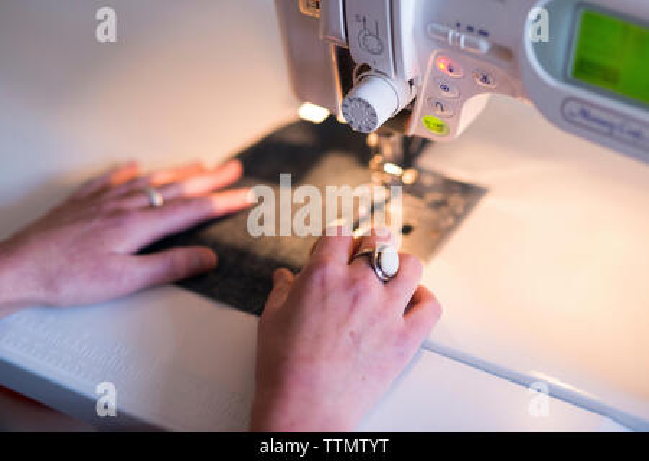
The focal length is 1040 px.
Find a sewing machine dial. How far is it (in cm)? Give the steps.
Location: (375, 101)
Edge pixels: (345, 118), (407, 82)
Span in pixels = sqrt((407 - 345)^2 + (118 - 82)^2) = 72 px
Physical span: about 3.0 cm
Depth = focal length * physical span / span in pixels = 1040 * 3.0 / 72 = 43.3 cm
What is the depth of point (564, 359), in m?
0.444
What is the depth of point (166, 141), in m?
0.577
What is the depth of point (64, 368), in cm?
45.4
